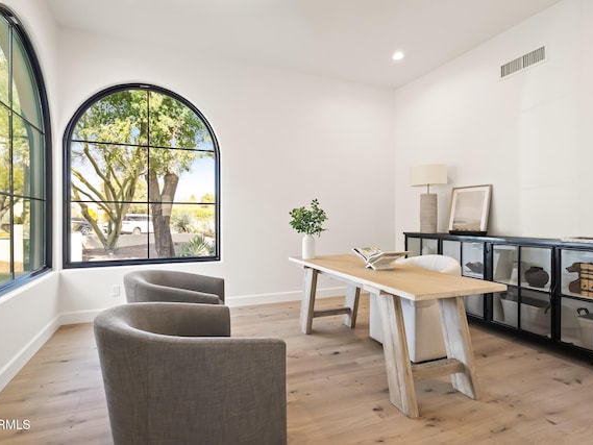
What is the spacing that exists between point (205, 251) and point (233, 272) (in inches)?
16.7

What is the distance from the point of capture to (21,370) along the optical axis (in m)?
2.43

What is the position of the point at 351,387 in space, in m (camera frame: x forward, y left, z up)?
(2.25, -0.36, -1.07)

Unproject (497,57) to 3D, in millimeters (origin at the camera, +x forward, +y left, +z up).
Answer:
(3680, -2103, 1725)

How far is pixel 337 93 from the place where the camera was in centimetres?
474

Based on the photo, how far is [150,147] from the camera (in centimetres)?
389

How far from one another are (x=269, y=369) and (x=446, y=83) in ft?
13.9

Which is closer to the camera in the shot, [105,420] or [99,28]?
[105,420]

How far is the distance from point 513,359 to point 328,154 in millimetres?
3048

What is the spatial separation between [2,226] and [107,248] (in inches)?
51.9

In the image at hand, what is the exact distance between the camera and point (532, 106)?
3383 millimetres

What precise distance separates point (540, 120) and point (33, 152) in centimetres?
468

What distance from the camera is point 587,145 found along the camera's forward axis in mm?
2965

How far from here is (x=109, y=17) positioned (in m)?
3.24

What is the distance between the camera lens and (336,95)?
473 centimetres

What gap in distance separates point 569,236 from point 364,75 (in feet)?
9.78

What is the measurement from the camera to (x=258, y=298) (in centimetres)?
427

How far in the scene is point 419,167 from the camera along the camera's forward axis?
4.09 meters

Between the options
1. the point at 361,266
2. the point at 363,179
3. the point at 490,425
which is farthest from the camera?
the point at 363,179

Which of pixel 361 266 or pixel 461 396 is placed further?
pixel 361 266

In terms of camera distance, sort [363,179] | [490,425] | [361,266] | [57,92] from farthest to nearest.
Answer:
[363,179] > [57,92] > [361,266] > [490,425]

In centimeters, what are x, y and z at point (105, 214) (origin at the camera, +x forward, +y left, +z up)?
(372, 208, 9)
